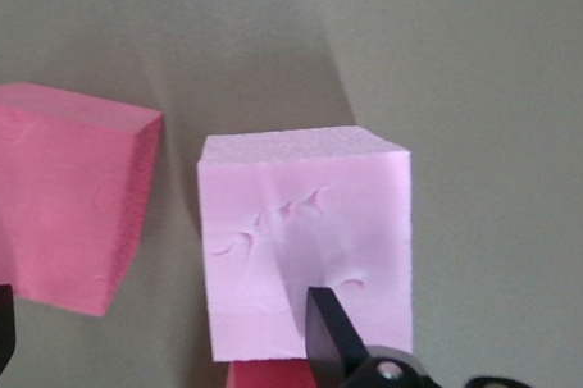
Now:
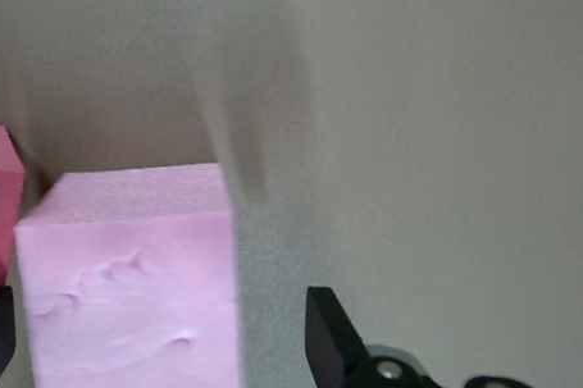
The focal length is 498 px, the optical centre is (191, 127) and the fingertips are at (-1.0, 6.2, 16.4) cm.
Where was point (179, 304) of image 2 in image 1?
[354, 245]
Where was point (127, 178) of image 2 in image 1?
[273, 137]
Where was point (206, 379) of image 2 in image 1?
[379, 322]
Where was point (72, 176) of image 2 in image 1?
[215, 137]
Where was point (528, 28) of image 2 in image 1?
out of view
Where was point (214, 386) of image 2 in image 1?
[386, 328]
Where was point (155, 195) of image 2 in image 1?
[315, 145]
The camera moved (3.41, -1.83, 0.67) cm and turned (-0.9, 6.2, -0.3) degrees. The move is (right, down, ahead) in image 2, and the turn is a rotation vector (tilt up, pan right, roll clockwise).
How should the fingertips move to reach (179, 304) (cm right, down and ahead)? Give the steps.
In image 1: (354, 245)
Lens distortion: small
Without the rotation = (354, 245) rotated by (0.9, -6.2, 0.3) degrees = (295, 234)
Disparity in x = 295 - 179 = 116 px
Pixels from centre = 295 - 191 = 104 px
Depth = (focal length · move right - pixels from centre · move ahead) / disparity = (498 · 3.41 - 104 · 0.67) / 116 = (1698.18 - 69.68) / 116 = 1628.5 / 116 = 14.0 cm
Right of the camera = (x - centre x) · depth / focal length = (179 - 191) · 14.0 / 498 = -0.3 cm
Down from the camera = (y - centre y) · depth / focal length = (304 - 127) · 14.0 / 498 = 5.0 cm
Offset = (right, down, depth) - fingertips = (-0.3, 5.0, 14.0) - (-1.0, 6.2, 16.4) = (0.7, -1.2, -2.4) cm
Between the fingers? maybe
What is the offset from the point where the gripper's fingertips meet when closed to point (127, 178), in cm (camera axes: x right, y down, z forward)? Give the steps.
In image 1: (273, 137)
Lens distortion: small
Without the rotation = (273, 137) rotated by (0.9, -6.2, 0.3) degrees = (218, 129)
Disparity in x = 218 - 127 = 91 px
Pixels from centre = 218 - 191 = 27 px
Depth = (focal length · move right - pixels from centre · move ahead) / disparity = (498 · 3.41 - 27 · 0.67) / 91 = (1698.18 - 18.09) / 91 = 1680.09 / 91 = 18.5 cm
Right of the camera = (x - centre x) · depth / focal length = (127 - 191) · 18.5 / 498 = -2.4 cm
Down from the camera = (y - centre y) · depth / focal length = (178 - 127) · 18.5 / 498 = 1.9 cm
Offset = (right, down, depth) - fingertips = (-2.4, 1.9, 18.5) - (-1.0, 6.2, 16.4) = (-1.4, -4.3, 2.1) cm
Between the fingers? no
